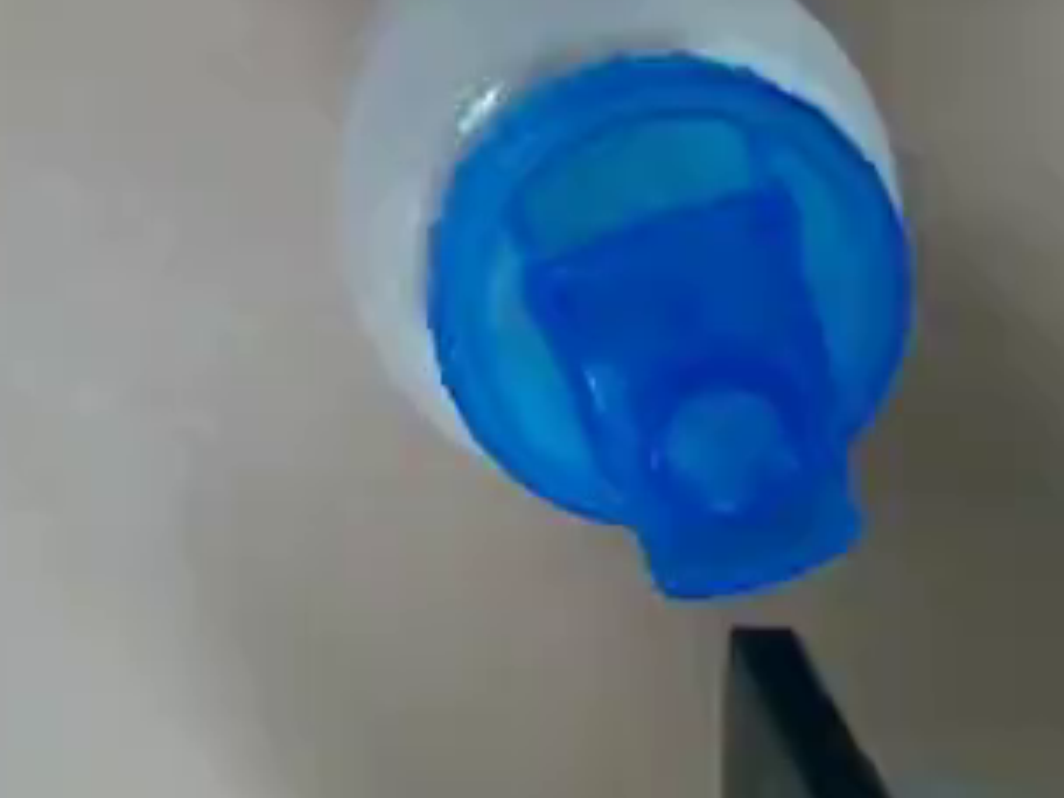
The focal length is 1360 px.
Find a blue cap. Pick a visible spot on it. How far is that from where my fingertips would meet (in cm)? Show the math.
Where the fingertips would meet: at (333, 649), depth ~ 15.6 cm
Blue cap: at (666, 243), depth ~ 16.5 cm
Ahead = object depth - fingertip depth = 16.5 - 15.6 = 0.9 cm
Right of the fingertips ~ 4.0 cm
Down from the fingertips ~ -4.6 cm
Straight-line distance = sqrt(ahead**2 + right**2 + down**2) = sqrt(0.9**2 + 4.0**2 + (-4.6)**2) = 6.2 cm
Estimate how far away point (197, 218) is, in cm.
41.9
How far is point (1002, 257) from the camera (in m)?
0.42
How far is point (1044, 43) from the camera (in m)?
0.41
